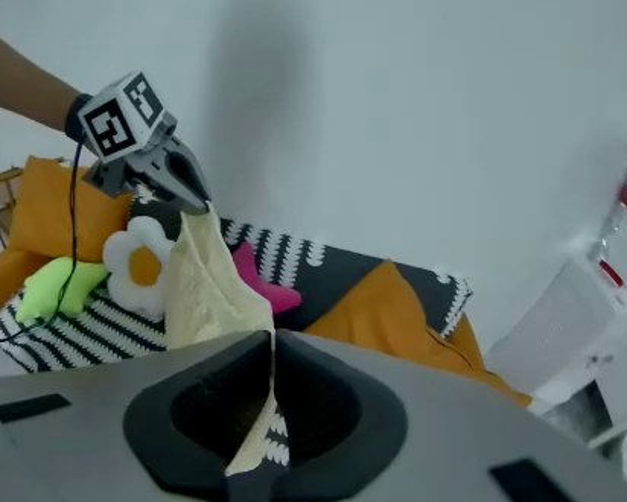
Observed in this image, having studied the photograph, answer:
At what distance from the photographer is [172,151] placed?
0.251 m

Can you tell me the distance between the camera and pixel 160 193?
23.7 cm

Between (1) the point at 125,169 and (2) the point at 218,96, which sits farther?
(2) the point at 218,96

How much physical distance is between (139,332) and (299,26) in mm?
1028

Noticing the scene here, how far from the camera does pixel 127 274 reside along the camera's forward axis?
682 millimetres

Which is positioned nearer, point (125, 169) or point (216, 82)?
point (125, 169)

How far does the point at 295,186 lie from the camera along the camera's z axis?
0.662 m

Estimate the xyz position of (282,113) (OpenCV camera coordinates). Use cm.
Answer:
(-7.5, -37.1, 54.9)

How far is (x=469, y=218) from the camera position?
24.41 inches

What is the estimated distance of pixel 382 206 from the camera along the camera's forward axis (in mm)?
650

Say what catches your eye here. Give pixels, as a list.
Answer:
- shorts (210, 282)

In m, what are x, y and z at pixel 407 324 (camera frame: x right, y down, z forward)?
(0.255, 0.201, 0.620)

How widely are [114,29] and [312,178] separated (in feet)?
3.051

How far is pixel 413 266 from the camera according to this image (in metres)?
0.740

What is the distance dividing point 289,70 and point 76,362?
1.057 metres

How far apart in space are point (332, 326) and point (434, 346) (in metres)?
0.294

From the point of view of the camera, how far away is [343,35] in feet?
1.373
